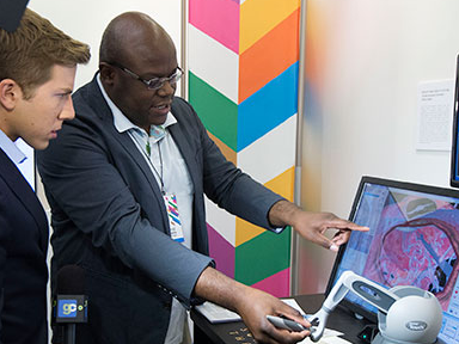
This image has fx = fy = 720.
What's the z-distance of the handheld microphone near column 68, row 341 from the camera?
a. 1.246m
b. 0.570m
a

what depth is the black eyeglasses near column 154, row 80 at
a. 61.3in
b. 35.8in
a

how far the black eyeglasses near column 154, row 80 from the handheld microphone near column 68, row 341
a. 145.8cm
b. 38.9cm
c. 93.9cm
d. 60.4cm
d

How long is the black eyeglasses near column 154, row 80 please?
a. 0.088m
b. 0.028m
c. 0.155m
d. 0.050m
c

